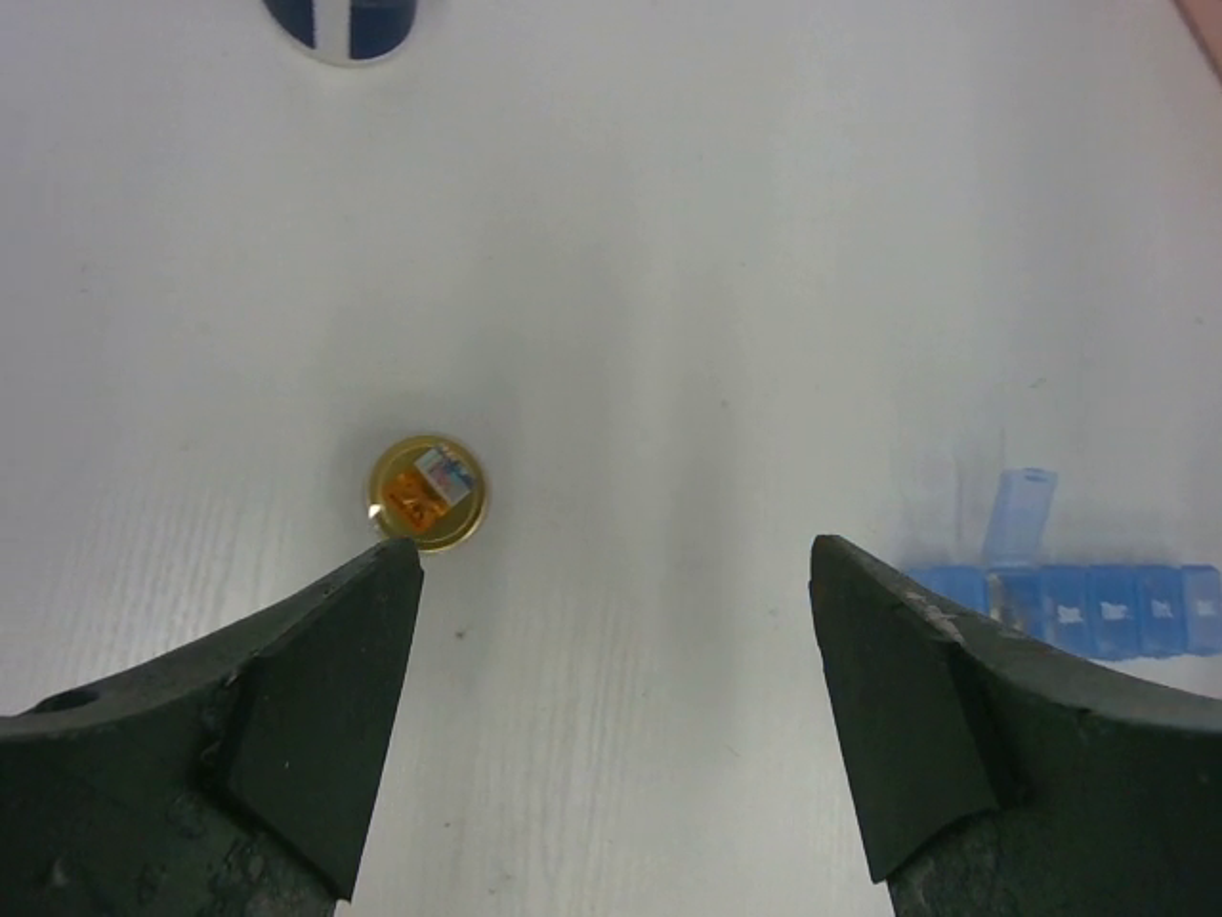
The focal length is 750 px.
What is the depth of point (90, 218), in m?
0.219
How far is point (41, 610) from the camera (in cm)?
20.3
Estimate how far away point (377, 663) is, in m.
0.123
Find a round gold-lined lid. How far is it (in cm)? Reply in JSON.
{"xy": [426, 482], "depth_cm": 23.2}
